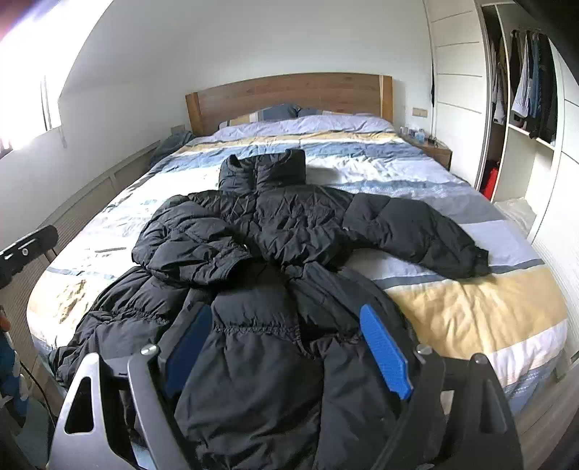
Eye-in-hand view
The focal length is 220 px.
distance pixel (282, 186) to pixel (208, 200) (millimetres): 223
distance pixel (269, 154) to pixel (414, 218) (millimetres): 636
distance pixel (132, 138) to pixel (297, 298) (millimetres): 2122
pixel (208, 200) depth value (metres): 0.593
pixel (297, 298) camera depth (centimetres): 31.2
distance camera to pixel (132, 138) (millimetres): 1501
